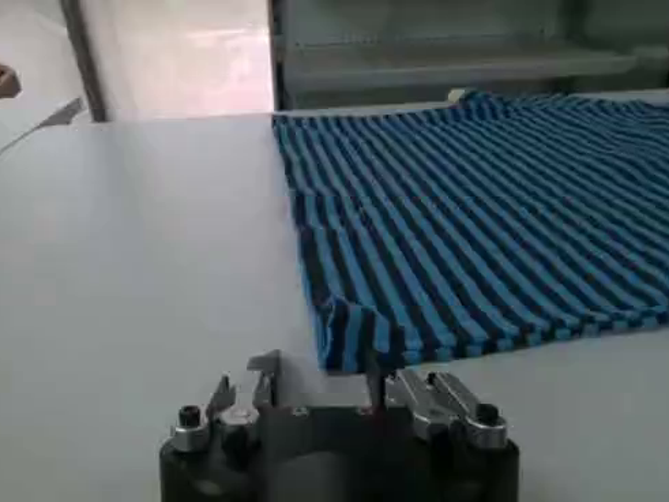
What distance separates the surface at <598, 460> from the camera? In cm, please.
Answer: 18.7 cm
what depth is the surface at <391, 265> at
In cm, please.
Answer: 29.7 cm
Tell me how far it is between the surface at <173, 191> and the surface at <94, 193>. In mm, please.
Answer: 77 mm
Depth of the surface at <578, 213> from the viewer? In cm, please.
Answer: 35.9 cm
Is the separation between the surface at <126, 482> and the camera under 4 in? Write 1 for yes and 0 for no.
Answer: 0
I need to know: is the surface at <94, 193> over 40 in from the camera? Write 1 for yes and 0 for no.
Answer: 0
